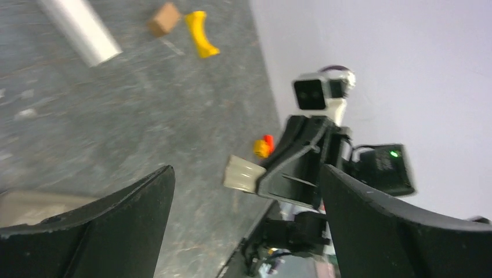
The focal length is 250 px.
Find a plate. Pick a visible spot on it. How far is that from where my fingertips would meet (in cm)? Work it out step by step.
Where the fingertips would meet: pixel (246, 171), depth ≈ 14.9 cm
Plate: pixel (243, 174), depth ≈ 20.1 cm
Forward = object depth - fingertip depth = 20.1 - 14.9 = 5.2 cm
Right of the fingertips ≈ -0.3 cm
Down from the fingertips ≈ 0.9 cm
Total distance = √(forward² + right² + down²) = √(5.2² + (-0.3)² + 0.9²) = 5.3 cm
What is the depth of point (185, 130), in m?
0.405
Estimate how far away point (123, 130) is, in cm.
31.0
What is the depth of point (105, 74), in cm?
29.7
